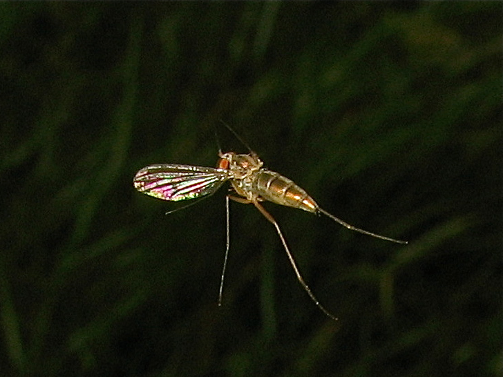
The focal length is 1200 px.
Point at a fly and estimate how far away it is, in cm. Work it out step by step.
Pixel: (246, 192)
Opposite edges: (148, 165), (405, 242)
Span in pixels = sqrt((405 - 148)**2 + (242 - 165)**2) = 268 px
Real span ~ 1.3 cm
Depth = focal length * real span / span in pixels = 1200 * 1.3 / 268 = 5.8 cm
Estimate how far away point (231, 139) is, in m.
0.063
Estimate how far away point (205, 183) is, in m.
0.058
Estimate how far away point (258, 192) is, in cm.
5.4
